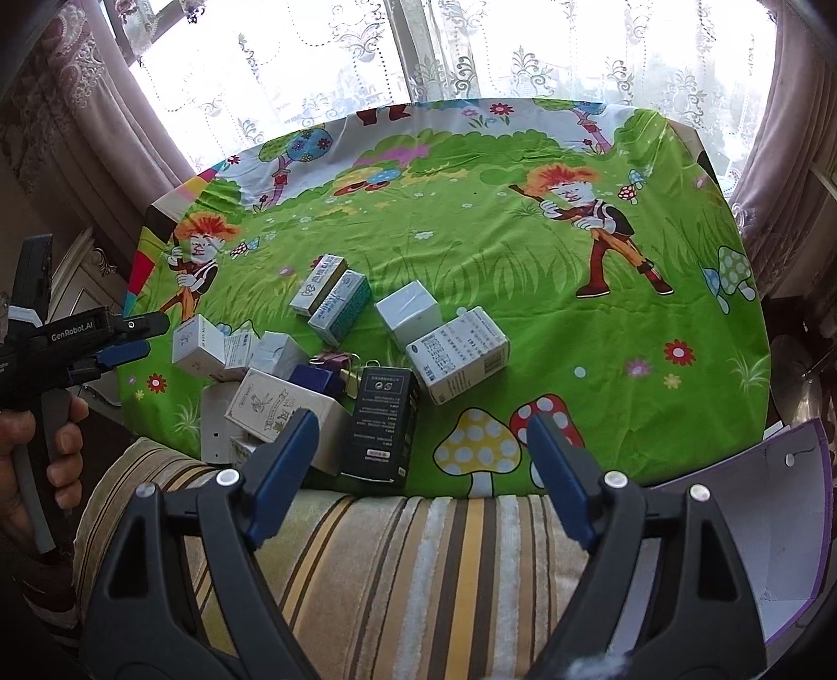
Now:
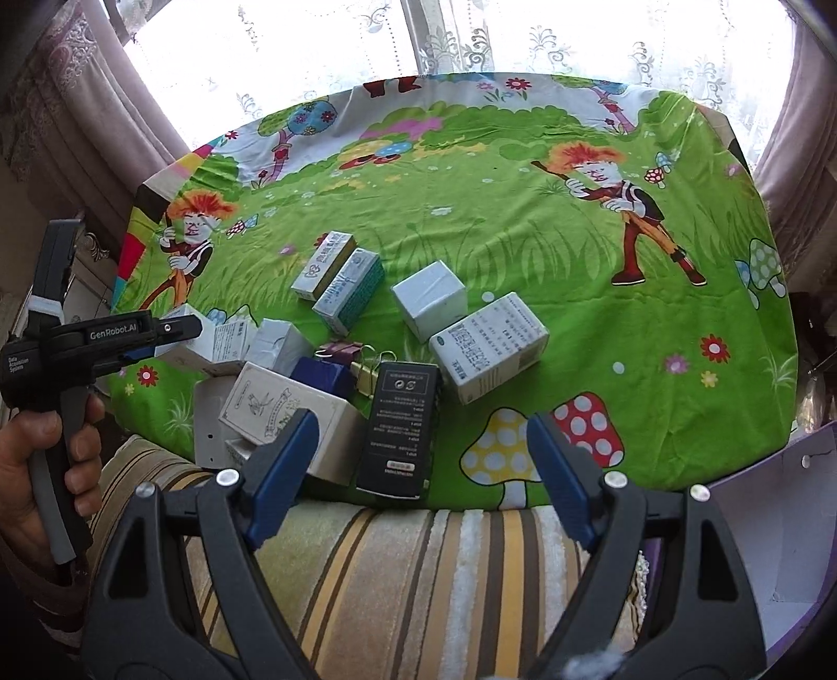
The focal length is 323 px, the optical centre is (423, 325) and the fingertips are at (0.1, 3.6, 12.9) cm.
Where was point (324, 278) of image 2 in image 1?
[318, 296]
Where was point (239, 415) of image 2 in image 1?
[242, 413]
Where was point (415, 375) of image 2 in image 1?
[392, 377]
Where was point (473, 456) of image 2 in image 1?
[445, 450]
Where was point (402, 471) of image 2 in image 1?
[379, 458]
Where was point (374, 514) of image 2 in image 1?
[355, 499]
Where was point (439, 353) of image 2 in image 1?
[413, 359]
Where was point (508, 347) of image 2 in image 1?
[471, 354]
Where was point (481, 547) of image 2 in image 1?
[444, 525]
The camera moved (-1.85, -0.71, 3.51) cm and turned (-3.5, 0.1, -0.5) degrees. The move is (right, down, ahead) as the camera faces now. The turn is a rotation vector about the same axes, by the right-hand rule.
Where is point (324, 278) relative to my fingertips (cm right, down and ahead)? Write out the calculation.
Same point in image 1: (318, 296)
Lens distortion: small
Corrected for the turn = (318, 296) rotated by (3.5, -0.1, 0.5) degrees = (317, 275)
Parallax in x = 317 − 324 = -7 px, too small to triangulate
Depth ≈ 29.3 cm
Right of the camera ≈ -9.4 cm
Down from the camera ≈ -4.5 cm
Offset = (right, down, depth) − fingertips = (-9.4, -4.5, 29.3) − (0.1, 3.6, 12.9) = (-9.5, -8.1, 16.4) cm
Would the fingertips close on that exact spot? no
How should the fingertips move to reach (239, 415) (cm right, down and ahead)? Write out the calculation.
Same point in image 1: (242, 413)
Lens distortion: significant, but it mostly cancels in the depth
Corrected for the turn = (242, 413) rotated by (3.5, -0.1, 0.5) degrees = (243, 391)
Parallax in y = 391 − 415 = -24 px
Pixels from centre = 391 − 325 = 66 px
Depth = (focal length × move down − pixels from centre × move ahead) ÷ parallax = (323 × (-0.71) − 66 × 3.51) ÷ (-24) = (-229.33 − 231.66) ÷ (-24) = -460.99 ÷ (-24) = 19.2 cm
Right of the camera ≈ -12.9 cm
Down from the camera ≈ 6.3 cm
Offset = (right, down, depth) − fingertips = (-12.9, 6.3, 19.2) − (0.1, 3.6, 12.9) = (-13.0, 2.7, 6.3) cm
Would the fingertips close on that exact spot? no
